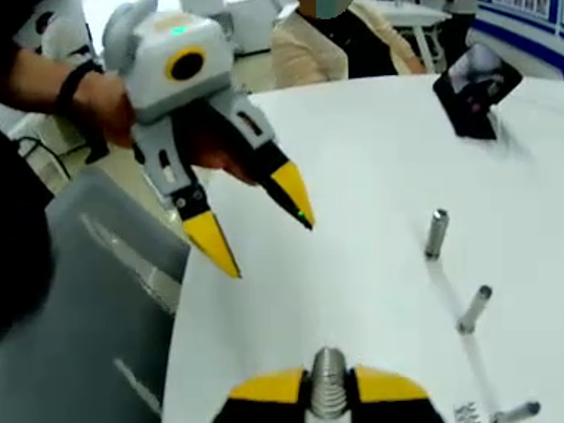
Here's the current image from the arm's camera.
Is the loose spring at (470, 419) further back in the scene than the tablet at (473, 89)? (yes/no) no
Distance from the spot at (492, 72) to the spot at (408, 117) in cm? about 17.2 centimeters
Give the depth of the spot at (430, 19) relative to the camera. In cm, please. about 151.3 centimeters
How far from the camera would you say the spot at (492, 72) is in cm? about 38.4 centimeters
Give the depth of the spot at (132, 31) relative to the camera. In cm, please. about 15.3 centimeters
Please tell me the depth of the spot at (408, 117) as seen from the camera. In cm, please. about 49.0 centimeters
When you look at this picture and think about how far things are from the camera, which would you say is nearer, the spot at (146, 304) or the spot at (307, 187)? the spot at (146, 304)
